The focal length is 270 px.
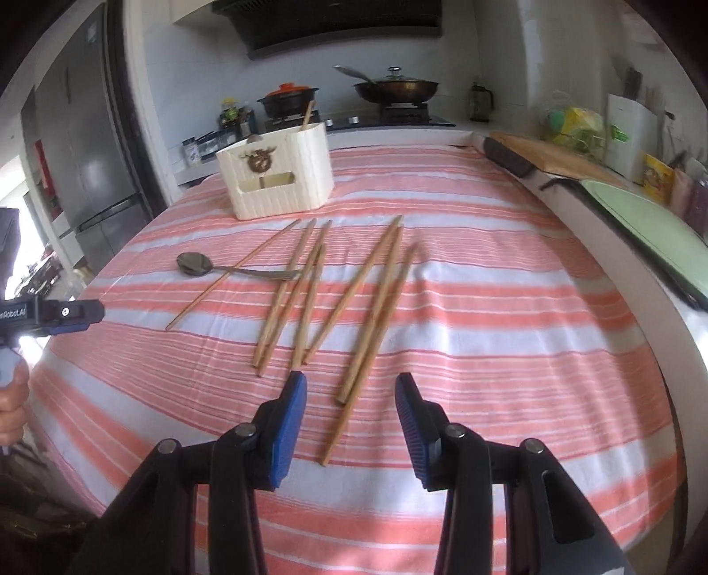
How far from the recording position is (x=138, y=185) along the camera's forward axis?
743mm

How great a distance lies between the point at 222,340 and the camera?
223 mm

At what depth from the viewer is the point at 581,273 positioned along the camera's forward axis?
21.9cm

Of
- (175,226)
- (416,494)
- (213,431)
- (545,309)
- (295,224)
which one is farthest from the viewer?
(175,226)

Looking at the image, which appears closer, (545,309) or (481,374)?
(481,374)

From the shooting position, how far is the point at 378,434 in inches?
5.79

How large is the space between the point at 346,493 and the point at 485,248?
0.883ft

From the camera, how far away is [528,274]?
0.230 meters

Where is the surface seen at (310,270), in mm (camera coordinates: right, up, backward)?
(-40, 37, -279)

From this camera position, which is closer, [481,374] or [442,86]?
[481,374]

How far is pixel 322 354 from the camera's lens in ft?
0.656

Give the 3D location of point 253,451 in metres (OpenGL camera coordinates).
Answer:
(-0.030, -0.045, -0.072)

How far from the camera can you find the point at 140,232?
50.6 centimetres

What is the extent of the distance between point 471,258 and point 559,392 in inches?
6.43

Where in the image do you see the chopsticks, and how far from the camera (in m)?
(347, 296), 0.238 m

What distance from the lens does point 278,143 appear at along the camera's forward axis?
0.320 meters

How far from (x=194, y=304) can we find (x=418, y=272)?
0.776 ft

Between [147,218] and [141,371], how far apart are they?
100.2 centimetres
